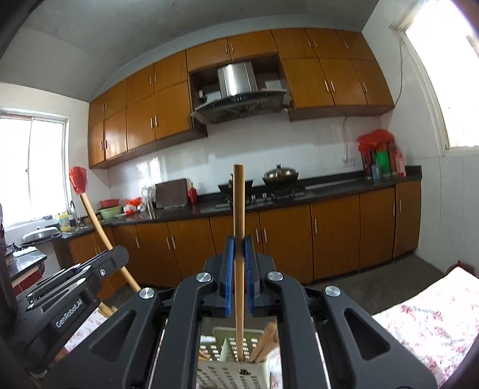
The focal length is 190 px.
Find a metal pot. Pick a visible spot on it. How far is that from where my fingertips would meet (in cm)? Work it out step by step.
Where the fingertips would meet: pixel (240, 245), depth ~ 12.9 cm
Metal pot: pixel (280, 174), depth ~ 138.4 cm
Forward = object depth - fingertip depth = 138.4 - 12.9 = 125.5 cm
Right of the fingertips ~ 31.3 cm
Down from the fingertips ~ -18.5 cm
Total distance = sqrt(forward**2 + right**2 + down**2) = sqrt(125.5**2 + 31.3**2 + (-18.5)**2) = 130.7 cm
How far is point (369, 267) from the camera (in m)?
1.210
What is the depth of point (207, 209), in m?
1.432
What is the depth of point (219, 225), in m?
1.313
